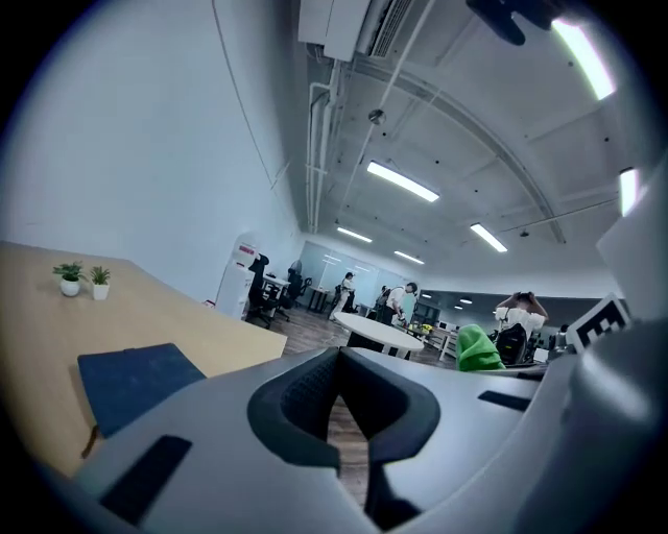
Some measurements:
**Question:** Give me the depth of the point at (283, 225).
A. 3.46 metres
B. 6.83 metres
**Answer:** A. 3.46 metres

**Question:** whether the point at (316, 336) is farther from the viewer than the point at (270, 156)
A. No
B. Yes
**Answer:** B. Yes

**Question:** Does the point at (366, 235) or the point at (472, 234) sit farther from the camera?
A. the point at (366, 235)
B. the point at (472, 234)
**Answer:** A. the point at (366, 235)

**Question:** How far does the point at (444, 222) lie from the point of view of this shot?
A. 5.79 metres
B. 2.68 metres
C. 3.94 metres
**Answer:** C. 3.94 metres

